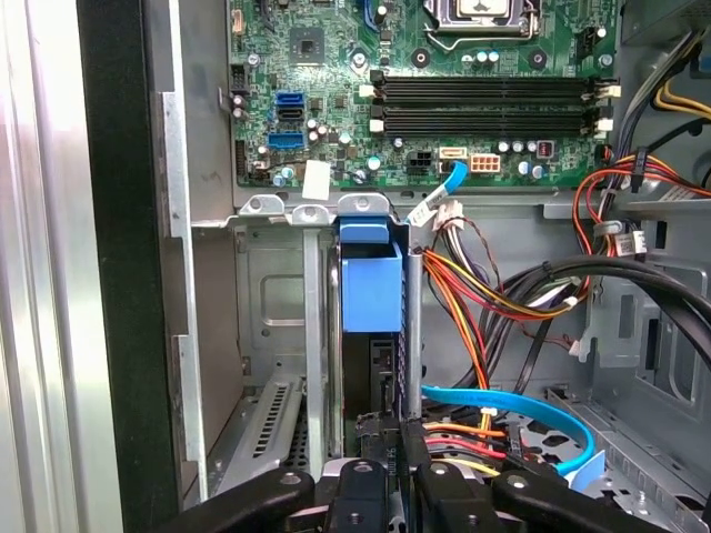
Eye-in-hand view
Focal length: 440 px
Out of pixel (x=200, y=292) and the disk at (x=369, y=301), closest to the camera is the disk at (x=369, y=301).
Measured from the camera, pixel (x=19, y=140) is 11.8 inches away.
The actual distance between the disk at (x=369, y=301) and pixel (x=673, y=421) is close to 8.0 inches.
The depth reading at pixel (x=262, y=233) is 12.2 inches.
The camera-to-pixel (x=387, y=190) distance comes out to 11.7 inches.
